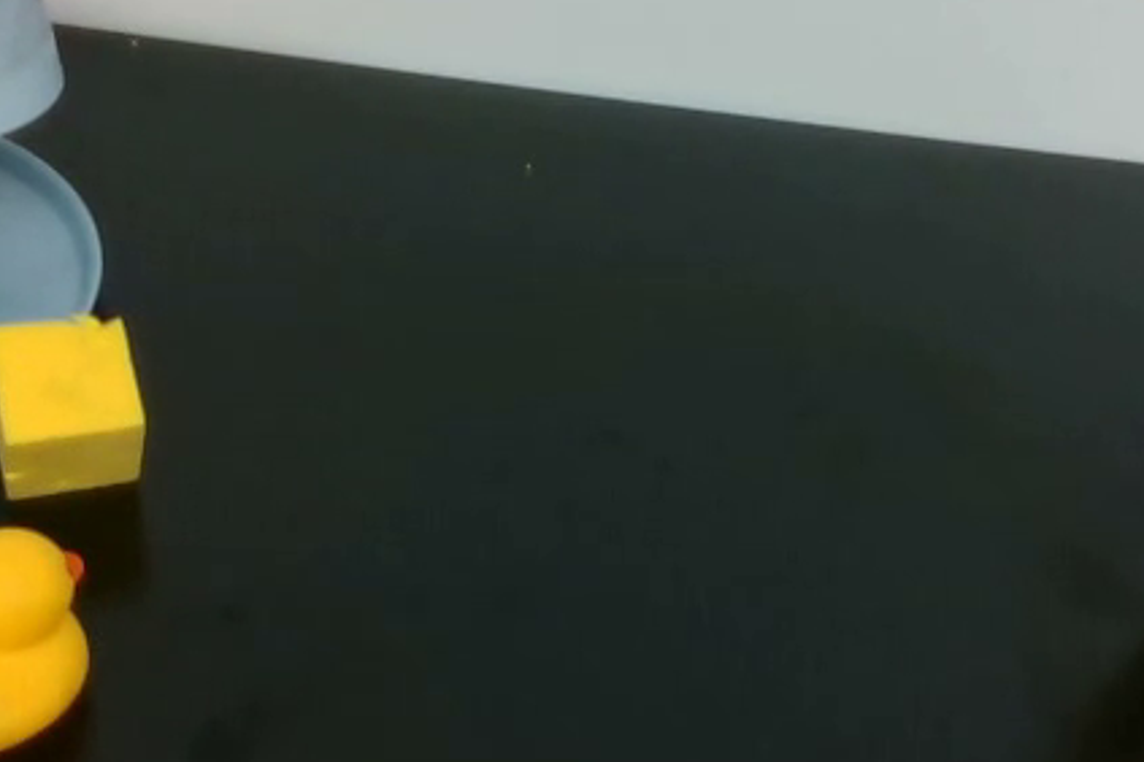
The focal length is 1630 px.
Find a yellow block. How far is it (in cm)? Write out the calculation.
Pixel: (63, 385)
Edge pixels: (54, 324), (78, 490)
Size in the image = sqrt((78 - 54)^2 + (490 - 324)^2) = 168 px
Actual size: about 3.9 cm
Depth = focal length * actual size / size in the image = 1630 * 3.9 / 168 = 37.8 cm
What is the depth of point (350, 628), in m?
0.38
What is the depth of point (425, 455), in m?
0.42
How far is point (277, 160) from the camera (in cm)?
50.9
